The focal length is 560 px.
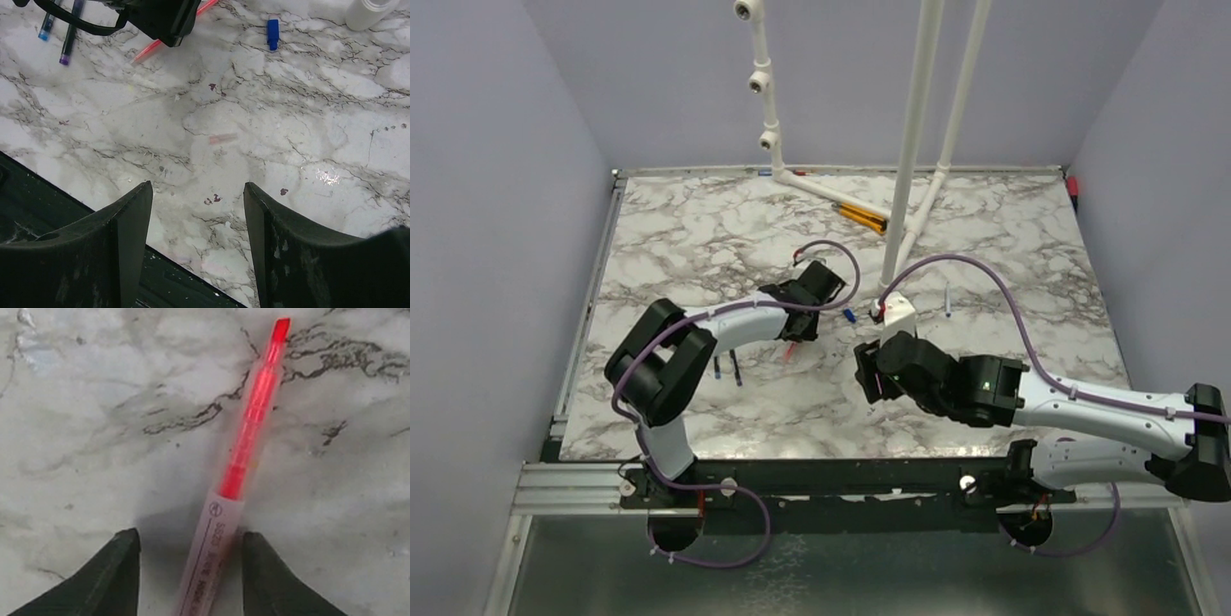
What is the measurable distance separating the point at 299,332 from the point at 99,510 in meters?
0.07

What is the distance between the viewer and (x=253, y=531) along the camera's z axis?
14.8 cm

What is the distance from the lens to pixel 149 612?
16.1cm

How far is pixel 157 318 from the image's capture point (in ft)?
0.45

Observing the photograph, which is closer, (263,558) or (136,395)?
(263,558)

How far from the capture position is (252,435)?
0.454 feet

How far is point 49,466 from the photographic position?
152 millimetres

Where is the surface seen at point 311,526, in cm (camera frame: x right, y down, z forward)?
(2.9, 1.7, 14.9)

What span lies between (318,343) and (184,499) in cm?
5.3

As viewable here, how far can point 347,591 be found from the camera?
15.3 cm

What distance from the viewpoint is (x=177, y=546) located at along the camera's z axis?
0.15 m

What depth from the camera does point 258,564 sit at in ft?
0.39

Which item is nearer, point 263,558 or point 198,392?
point 263,558

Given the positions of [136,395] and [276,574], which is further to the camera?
[136,395]

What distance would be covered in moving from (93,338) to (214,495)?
0.167 feet

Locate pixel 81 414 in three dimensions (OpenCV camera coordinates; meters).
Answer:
(-0.032, -0.012, 0.147)

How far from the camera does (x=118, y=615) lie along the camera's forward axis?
0.11 meters

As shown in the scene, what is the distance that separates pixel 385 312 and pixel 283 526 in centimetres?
6.0

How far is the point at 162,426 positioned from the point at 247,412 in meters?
0.02

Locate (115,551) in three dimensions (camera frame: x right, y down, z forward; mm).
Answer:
(-20, 21, 127)
